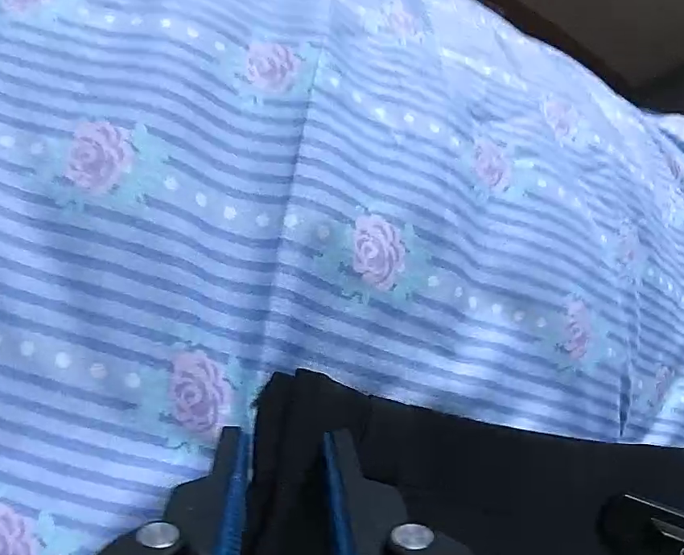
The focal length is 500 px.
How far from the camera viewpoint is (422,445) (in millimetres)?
138

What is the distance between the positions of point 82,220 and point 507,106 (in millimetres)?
161

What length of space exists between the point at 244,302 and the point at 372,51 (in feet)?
0.337

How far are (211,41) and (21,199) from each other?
75 millimetres

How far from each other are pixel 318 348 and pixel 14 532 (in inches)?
3.60

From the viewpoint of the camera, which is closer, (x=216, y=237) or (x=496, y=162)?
(x=216, y=237)

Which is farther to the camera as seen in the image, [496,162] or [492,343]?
[496,162]

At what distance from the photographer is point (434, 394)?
140mm

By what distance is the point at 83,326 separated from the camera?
106mm

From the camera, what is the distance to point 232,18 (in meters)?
0.145

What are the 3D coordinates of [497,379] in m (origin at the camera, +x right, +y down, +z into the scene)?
(0.050, 0.031, 0.150)

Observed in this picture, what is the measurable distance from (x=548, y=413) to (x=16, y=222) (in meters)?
0.172

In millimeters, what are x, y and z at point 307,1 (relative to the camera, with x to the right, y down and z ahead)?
(-10, -101, 160)

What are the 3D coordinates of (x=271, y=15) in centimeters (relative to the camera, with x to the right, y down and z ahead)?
(-2.2, -9.0, 15.2)

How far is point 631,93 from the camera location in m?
1.163

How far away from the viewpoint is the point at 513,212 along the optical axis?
169mm

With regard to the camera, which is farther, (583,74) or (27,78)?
(583,74)

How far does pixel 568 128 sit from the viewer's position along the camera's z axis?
20.0cm

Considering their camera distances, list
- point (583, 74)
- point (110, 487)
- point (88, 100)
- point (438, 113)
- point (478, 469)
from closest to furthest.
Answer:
1. point (110, 487)
2. point (88, 100)
3. point (478, 469)
4. point (438, 113)
5. point (583, 74)

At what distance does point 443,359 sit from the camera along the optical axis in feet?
0.467

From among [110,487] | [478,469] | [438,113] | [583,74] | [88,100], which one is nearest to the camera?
[110,487]

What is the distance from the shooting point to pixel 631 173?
21.4 centimetres

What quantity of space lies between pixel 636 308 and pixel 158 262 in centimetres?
19.0
